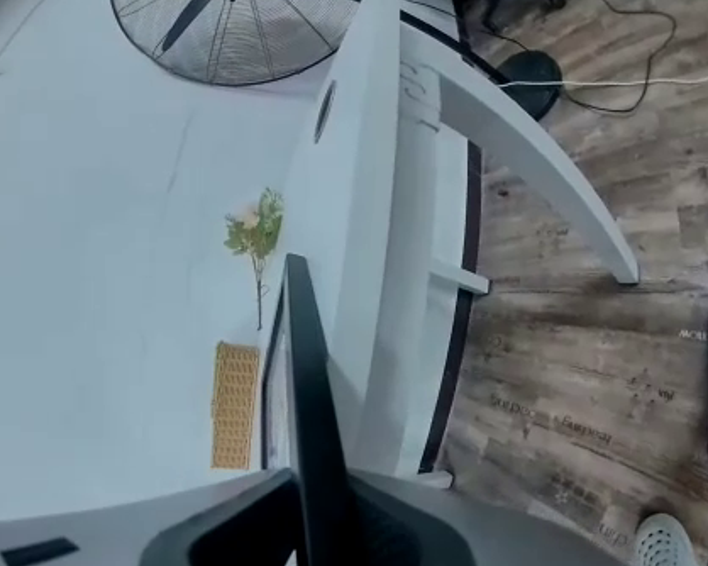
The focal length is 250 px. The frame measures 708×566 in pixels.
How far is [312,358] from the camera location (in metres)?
0.11

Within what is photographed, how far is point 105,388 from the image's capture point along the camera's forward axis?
0.46m

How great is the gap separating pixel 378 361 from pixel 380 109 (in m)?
0.14

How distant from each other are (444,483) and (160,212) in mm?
1356

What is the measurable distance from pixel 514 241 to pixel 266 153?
2.827ft

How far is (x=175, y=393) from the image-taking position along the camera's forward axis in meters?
0.54

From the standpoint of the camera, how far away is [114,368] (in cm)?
47.6

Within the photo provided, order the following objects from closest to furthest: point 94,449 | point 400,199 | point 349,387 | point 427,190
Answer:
point 349,387, point 400,199, point 427,190, point 94,449

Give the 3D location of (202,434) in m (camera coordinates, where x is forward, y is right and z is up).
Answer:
(0.550, -0.417, -0.409)

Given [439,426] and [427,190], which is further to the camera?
[439,426]

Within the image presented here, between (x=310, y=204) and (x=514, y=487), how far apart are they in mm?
993

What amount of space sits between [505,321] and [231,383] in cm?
88.9

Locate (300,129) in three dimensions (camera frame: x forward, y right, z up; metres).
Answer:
(0.752, -0.151, 0.480)

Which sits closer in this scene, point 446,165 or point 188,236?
point 188,236

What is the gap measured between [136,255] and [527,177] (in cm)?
81.8

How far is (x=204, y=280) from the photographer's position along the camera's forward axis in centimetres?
60.6

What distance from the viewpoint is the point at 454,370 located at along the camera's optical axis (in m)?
0.97

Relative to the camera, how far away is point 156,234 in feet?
1.85

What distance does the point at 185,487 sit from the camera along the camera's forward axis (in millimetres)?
500

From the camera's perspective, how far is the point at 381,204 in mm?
130

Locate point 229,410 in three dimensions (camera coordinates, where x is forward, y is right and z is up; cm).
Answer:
(47.2, -27.2, -27.5)

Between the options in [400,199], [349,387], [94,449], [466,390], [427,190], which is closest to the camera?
[349,387]
